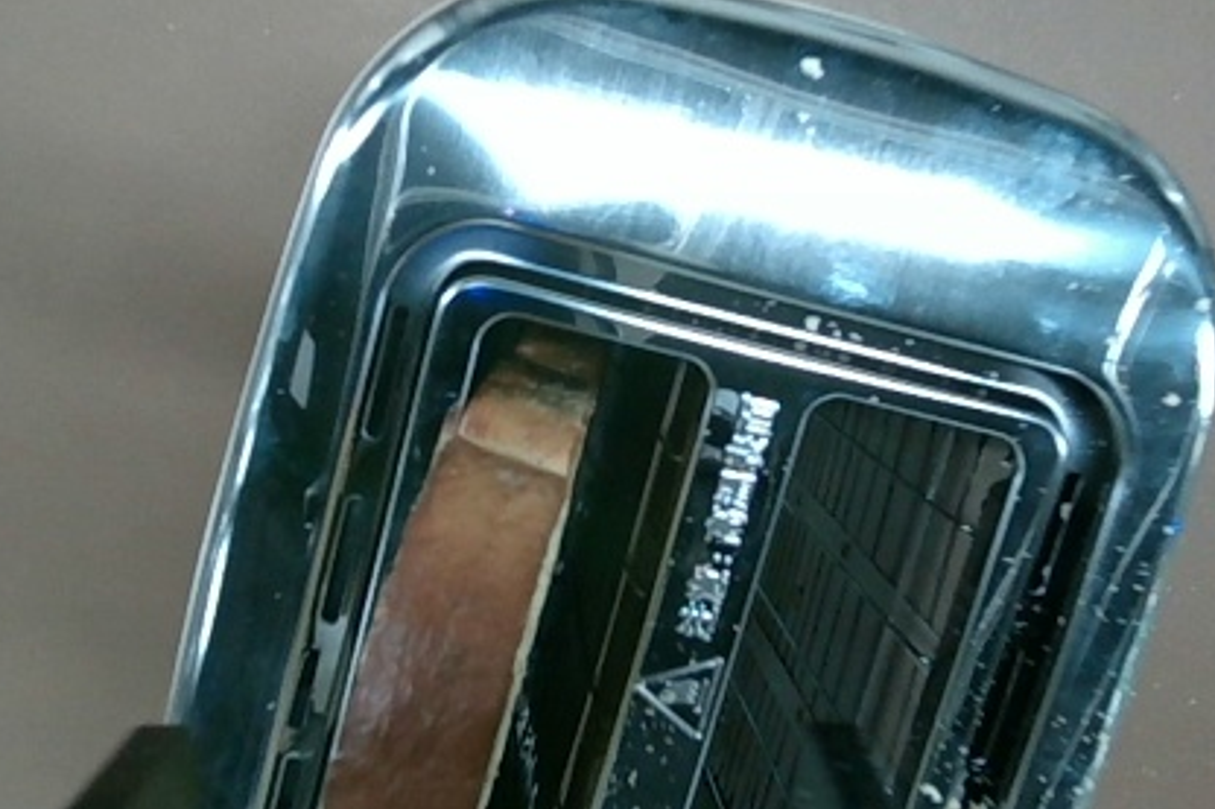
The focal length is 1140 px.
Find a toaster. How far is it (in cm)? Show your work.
Location: (895, 308)
Edges: (251, 385), (1143, 630)
Apparent span = √((1143 − 251)² + (630 − 385)²) = 925 px
Actual span ≈ 15.0 cm
Depth = focal length × actual span ÷ apparent span = 1140 × 15.0 ÷ 925 = 18.5 cm
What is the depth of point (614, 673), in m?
0.182
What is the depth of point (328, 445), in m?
0.171
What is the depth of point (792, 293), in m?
0.170
